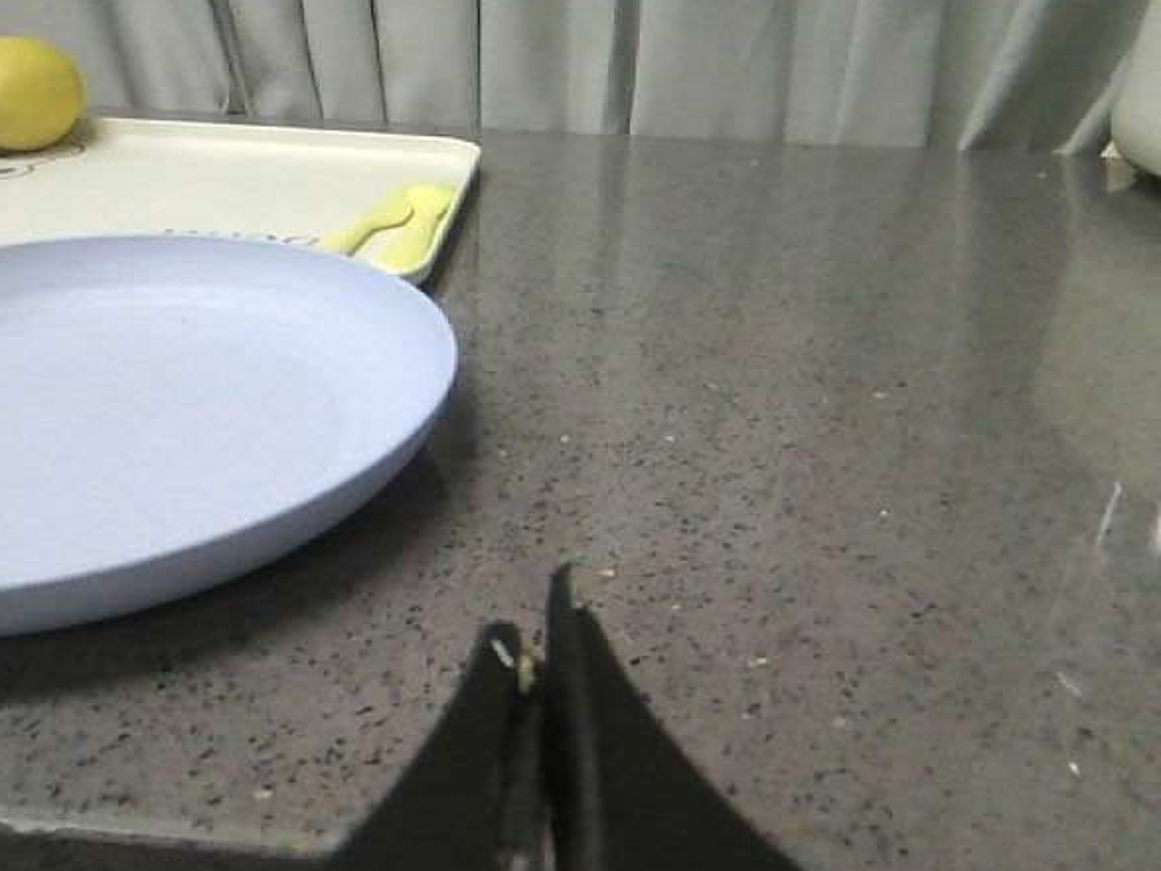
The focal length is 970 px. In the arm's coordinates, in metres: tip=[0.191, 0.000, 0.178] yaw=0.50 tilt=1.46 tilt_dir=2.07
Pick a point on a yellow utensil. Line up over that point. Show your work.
Yellow utensil: pixel (387, 218)
Spot straight below the gripper: below the picture
Offset right in the picture ≈ -0.074 m
Offset up in the picture ≈ 0.403 m
Picture right, in the arm's axes = (cos(yaw), sin(yaw)) = (cos(0.50), sin(0.50)) = (0.878, 0.479)
Picture up, in the arm's axes = (-sin(yaw), cos(yaw)) = (-0.479, 0.878)
Move = offset right × picture right + offset up × picture up = -0.074 × (0.878, 0.479) + 0.403 × (-0.479, 0.878) = (-0.258, 0.318) m
Target = tip + move = (0.191, 0.000) + (-0.258, 0.318) = (-0.067, 0.318) m
Length of the move = √((-0.258)² + 0.318²) = 0.409 m
Lined up before the move (within 0.02 m)? 0.409 ≥ 0.02, so no
